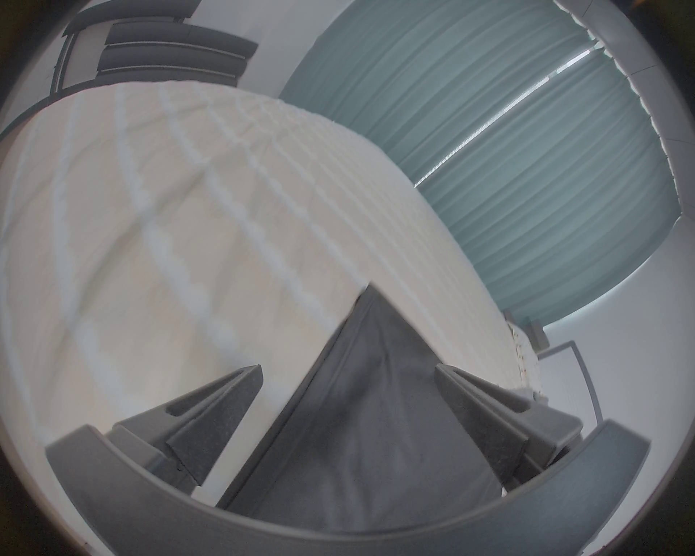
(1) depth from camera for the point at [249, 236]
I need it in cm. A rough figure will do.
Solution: 15 cm.
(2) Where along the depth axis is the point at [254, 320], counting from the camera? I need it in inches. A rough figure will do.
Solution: 5 in.
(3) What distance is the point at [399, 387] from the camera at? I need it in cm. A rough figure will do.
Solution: 17 cm.
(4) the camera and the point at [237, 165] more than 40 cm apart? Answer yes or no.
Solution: No.
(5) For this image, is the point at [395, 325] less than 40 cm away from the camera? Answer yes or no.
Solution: Yes.
